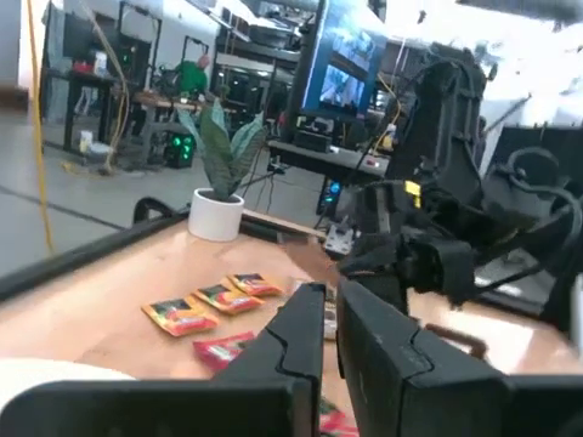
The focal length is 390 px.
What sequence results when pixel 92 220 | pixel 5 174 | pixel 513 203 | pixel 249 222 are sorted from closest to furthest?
1. pixel 513 203
2. pixel 249 222
3. pixel 92 220
4. pixel 5 174

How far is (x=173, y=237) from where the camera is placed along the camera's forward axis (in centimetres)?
67.7

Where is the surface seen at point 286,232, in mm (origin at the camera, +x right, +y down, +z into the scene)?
(-11, 29, 814)

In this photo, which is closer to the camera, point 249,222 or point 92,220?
point 249,222

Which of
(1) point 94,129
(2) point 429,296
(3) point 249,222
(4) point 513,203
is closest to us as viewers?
(4) point 513,203

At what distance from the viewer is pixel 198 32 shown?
4710 mm

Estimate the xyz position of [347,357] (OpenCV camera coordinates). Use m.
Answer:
(0.013, 0.033, 0.092)

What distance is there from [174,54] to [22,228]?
10.083 ft

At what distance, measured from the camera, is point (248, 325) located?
470 mm

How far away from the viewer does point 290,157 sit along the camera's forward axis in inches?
52.50

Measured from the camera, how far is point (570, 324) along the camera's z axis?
0.68 meters

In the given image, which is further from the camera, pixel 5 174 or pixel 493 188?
pixel 5 174

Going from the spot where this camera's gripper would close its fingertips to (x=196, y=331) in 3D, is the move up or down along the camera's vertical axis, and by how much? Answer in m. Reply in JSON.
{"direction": "down", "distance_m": 0.105}

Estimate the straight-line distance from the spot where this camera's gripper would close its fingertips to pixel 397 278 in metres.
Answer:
0.31

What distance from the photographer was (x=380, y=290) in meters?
0.40

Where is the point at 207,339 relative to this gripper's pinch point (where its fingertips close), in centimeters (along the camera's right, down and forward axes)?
(-10.1, 11.0, 31.3)

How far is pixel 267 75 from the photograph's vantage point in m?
4.65

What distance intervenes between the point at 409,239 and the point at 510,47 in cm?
443.4

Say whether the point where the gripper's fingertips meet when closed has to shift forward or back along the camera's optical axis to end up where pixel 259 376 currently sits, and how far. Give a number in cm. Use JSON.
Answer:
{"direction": "back", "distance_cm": 5.1}

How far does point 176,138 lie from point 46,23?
176.0 cm

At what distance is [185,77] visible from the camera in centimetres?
475.4

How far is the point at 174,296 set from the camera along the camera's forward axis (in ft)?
1.61

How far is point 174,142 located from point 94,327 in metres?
4.83

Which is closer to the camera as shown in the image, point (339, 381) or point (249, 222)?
point (339, 381)

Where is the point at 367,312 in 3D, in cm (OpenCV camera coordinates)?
(1.6, 2.0, 8.3)

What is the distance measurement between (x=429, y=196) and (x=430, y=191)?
10mm

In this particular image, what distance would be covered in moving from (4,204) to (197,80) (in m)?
2.75
